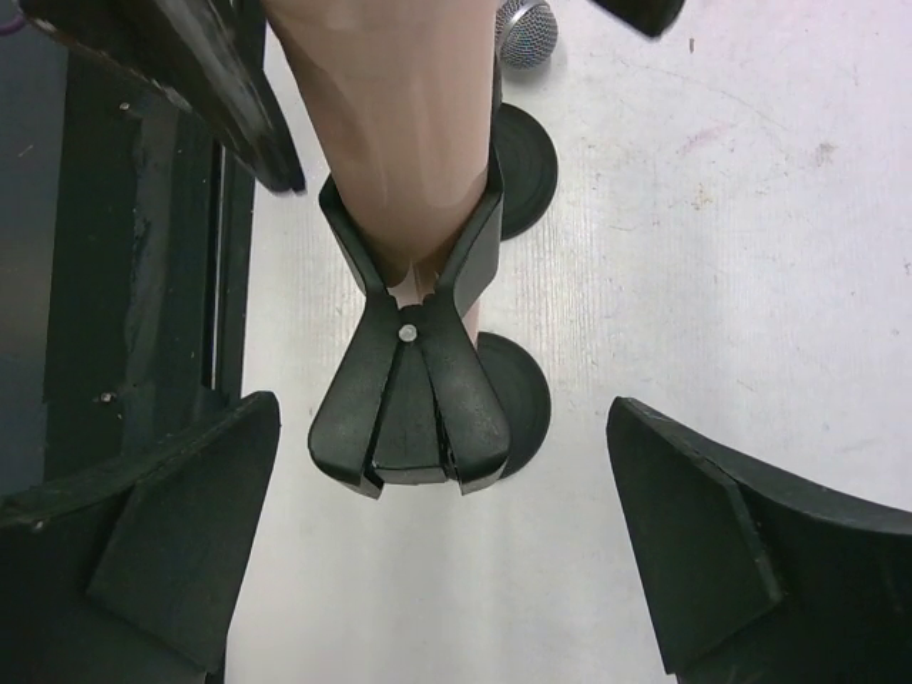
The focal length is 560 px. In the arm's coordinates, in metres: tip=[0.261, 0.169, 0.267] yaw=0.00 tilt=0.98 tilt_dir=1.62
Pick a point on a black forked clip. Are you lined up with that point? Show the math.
Black forked clip: at (409, 413)
Where the gripper would land if it went straight down: (442, 410)
Error right in the image ~ -0.003 m
Error up in the image ~ 0.000 m
Image right, in the arm's axes = (cos(yaw), sin(yaw)) = (cos(0.00), sin(0.00)) = (1.000, 0.000)
Image up, in the arm's axes = (-sin(yaw), cos(yaw)) = (0.000, 1.000)
Move = error right * image right + error up * image up = -0.003 * (1.000, 0.000) + 0.000 * (0.000, 1.000) = (-0.003, 0.000) m
Target = tip + move = (0.261, 0.169) + (-0.003, 0.000) = (0.258, 0.169) m
Distance to move = sqrt((-0.003)**2 + 0.000**2) = 0.003 m
Lined up (within 0.02 m)? 0.003 < 0.02, so yes
